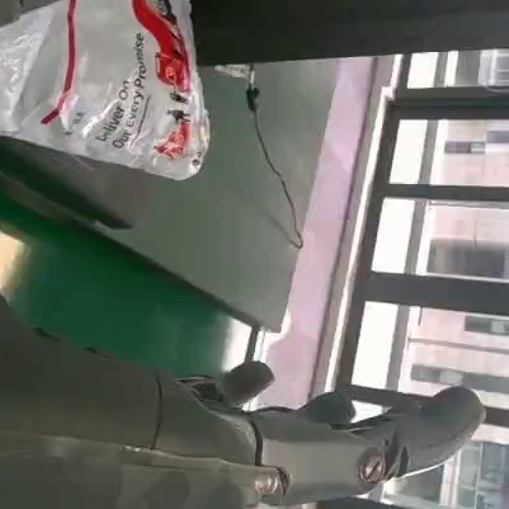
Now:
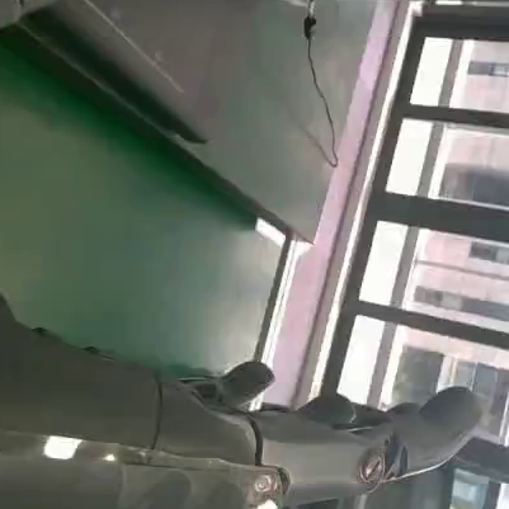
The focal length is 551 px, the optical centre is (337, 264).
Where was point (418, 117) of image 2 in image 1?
[398, 195]
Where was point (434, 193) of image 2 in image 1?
[422, 269]
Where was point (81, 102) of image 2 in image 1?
out of view
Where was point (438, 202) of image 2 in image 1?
[426, 278]
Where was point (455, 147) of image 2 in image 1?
[438, 223]
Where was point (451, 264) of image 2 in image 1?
[446, 340]
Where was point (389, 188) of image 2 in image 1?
[375, 267]
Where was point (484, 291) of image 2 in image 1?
[482, 365]
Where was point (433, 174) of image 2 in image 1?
[419, 251]
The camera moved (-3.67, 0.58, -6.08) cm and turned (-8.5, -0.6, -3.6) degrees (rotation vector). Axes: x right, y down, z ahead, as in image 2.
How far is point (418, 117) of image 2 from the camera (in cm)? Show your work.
Same point in image 1: (398, 195)
Lens distortion: small
With the camera's turn undone = (398, 195) rotated by (8.5, 0.6, 3.6) degrees = (413, 114)
Disparity in x = 413 - 418 = -5 px, too small to triangulate
Depth by eye: about 351.5 cm
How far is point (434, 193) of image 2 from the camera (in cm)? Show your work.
Same point in image 1: (422, 269)
Lens distortion: small
With the camera's turn undone = (422, 269) rotated by (8.5, 0.6, 3.6) degrees = (431, 192)
Disparity in x = 431 - 434 = -3 px, too small to triangulate
Depth by eye: about 335.9 cm
